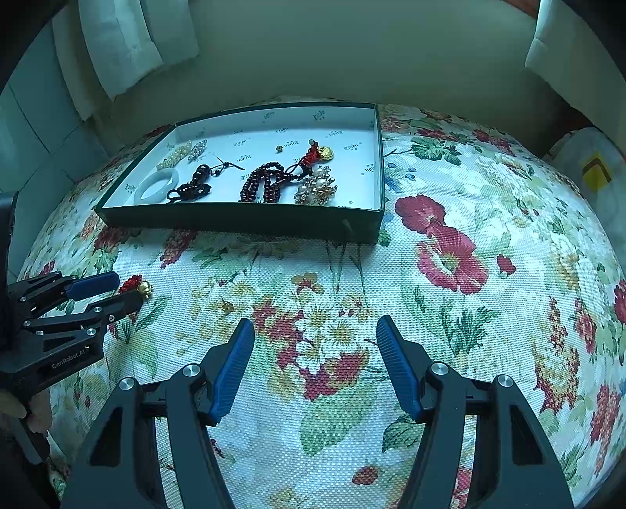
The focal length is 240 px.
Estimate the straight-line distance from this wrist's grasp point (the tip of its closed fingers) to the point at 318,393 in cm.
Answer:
3.8

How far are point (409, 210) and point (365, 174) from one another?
0.059 metres

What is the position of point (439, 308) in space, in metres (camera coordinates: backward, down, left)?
(-0.143, 0.031, -0.082)

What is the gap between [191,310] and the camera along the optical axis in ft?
0.513

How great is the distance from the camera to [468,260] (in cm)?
16.0

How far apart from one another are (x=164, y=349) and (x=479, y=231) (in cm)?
27.2

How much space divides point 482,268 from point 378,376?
0.382 ft

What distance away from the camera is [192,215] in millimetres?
180

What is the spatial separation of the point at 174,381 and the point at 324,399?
8.5cm

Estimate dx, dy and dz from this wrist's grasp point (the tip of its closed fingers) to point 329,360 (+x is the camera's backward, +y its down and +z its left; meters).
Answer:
(-0.003, 0.021, -0.007)

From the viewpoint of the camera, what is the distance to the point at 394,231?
181 millimetres

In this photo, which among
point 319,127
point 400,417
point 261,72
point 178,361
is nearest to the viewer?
point 400,417

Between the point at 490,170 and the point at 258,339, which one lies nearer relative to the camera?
the point at 258,339

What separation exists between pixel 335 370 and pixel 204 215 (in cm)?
15.1

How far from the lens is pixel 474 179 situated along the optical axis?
0.216m

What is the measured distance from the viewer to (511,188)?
0.679 feet

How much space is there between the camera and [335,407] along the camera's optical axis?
0.381ft

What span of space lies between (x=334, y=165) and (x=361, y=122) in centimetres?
10.6

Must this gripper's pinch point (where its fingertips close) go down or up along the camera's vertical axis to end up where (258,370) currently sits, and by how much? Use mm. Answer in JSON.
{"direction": "down", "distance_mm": 28}

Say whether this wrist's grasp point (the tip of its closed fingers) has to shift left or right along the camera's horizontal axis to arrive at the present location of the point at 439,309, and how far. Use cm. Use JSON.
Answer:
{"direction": "right", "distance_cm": 8.1}

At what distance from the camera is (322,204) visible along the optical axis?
0.193m

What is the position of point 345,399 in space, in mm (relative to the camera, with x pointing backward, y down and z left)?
(-118, 77, -17)

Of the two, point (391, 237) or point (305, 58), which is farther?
point (305, 58)

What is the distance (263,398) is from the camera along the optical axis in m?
0.121

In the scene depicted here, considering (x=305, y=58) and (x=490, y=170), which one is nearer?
(x=490, y=170)

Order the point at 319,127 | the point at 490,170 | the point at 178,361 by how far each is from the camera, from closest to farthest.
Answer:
the point at 178,361, the point at 490,170, the point at 319,127

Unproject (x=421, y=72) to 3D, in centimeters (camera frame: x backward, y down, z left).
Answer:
(-35.9, -40.9, -22.8)
